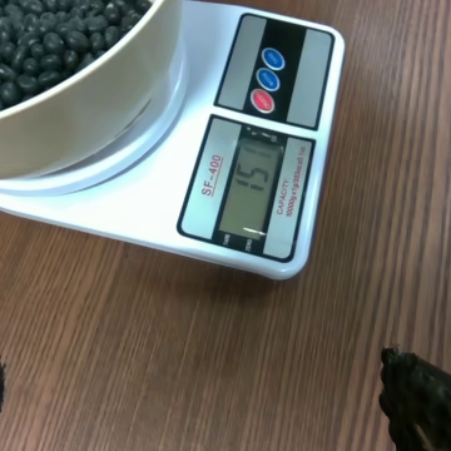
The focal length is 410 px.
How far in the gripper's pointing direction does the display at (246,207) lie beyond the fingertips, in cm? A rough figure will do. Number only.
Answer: 11
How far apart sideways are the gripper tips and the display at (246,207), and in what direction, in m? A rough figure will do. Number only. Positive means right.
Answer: +0.02
